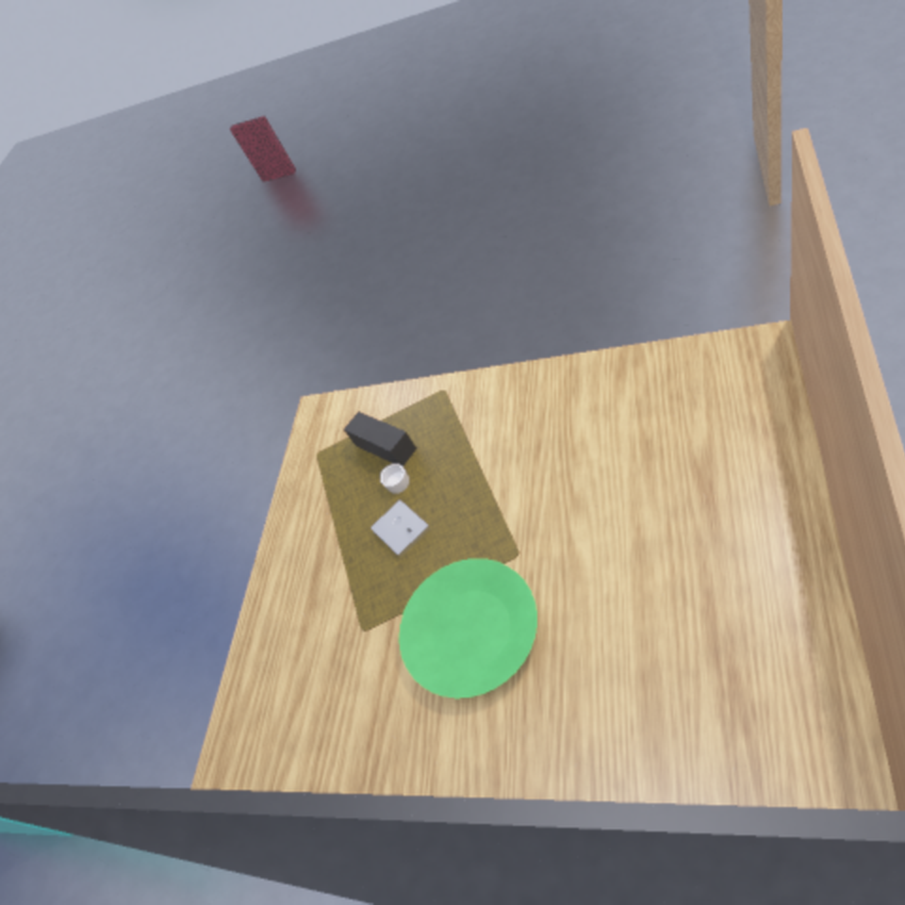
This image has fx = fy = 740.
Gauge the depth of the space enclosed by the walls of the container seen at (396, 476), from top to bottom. 23 mm
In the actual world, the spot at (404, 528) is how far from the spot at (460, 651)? 256 mm
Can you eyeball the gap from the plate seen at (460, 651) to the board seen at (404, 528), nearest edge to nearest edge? 87 mm
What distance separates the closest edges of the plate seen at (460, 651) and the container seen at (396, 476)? 206 mm
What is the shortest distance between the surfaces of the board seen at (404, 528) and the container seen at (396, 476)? 26 mm
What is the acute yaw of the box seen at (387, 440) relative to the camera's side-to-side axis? 37°
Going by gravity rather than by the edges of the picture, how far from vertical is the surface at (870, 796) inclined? 90°
